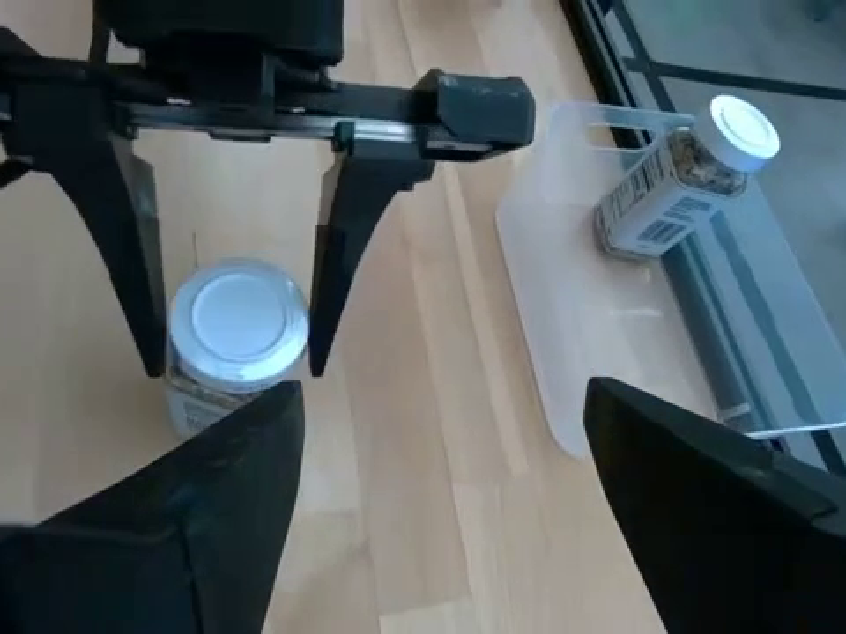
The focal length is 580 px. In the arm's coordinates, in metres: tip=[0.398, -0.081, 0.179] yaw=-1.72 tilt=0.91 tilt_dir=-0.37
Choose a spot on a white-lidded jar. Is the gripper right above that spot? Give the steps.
White-lidded jar: pixel (237, 316)
Going straight down, the gripper lands at: (299, 551)
Error right in the picture ≈ -0.041 m
Error up in the picture ≈ 0.053 m
Picture right, in the arm's axes = (cos(yaw), sin(yaw)) = (cos(-1.72), sin(-1.72)) = (-0.149, -0.989)
Picture up, in the arm's axes = (-sin(yaw), cos(yaw)) = (0.989, -0.149)
Move = error right × picture right + error up × picture up = -0.041 × (-0.149, -0.989) + 0.053 × (0.989, -0.149) = (0.059, 0.033) m
Target = tip + move = (0.398, -0.081) + (0.059, 0.033) = (0.457, -0.048) m
Distance to move = √(0.059² + 0.033²) = 0.068 m
Lined up (within 0.02 m)? 0.068 ≥ 0.02, so no
